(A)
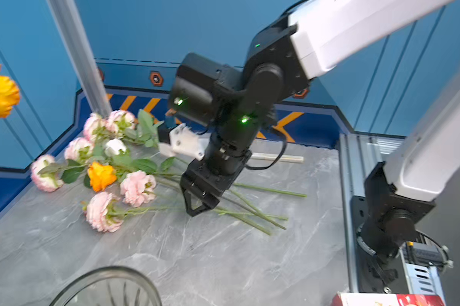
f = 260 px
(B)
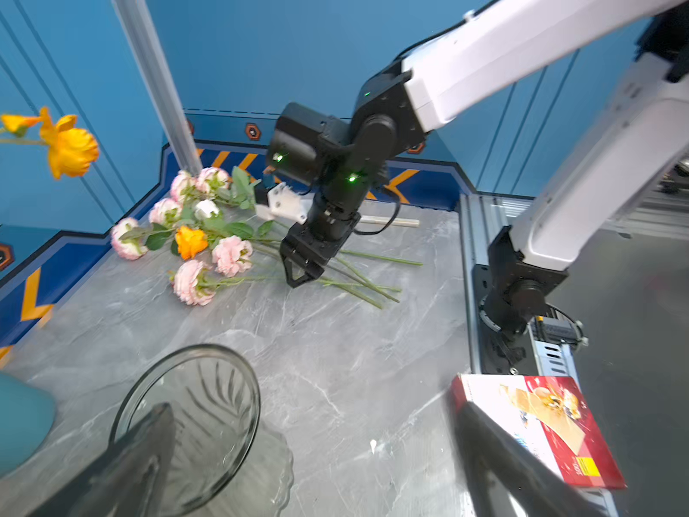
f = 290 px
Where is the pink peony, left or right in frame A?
Left

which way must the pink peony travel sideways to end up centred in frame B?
Right

